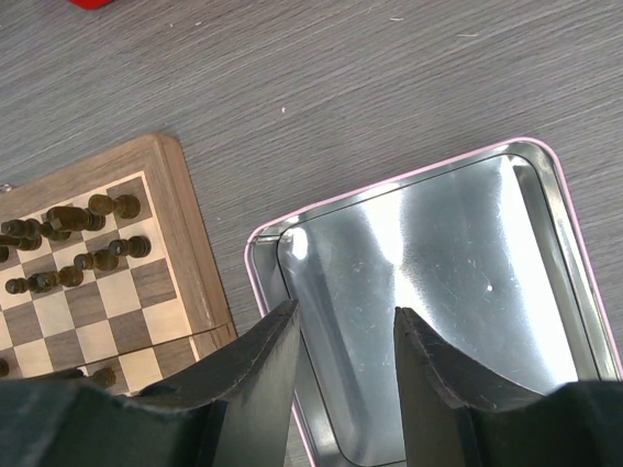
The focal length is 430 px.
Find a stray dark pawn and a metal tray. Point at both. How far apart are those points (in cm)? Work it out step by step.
Stray dark pawn: at (64, 219), depth ≈ 27.7 cm
Metal tray: at (467, 238), depth ≈ 28.0 cm
Gap across the image ≈ 26.3 cm
Depth gap = 28.0 - 27.7 = 0.3 cm
Total distance = sqrt(gap across the image^2 + depth gap^2) = sqrt(26.3^2 + 0.3^2) = 26.3 cm
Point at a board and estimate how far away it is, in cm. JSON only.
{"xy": [147, 318], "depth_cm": 30.6}
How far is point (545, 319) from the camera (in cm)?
27.4
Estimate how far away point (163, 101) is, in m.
0.32
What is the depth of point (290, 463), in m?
0.32
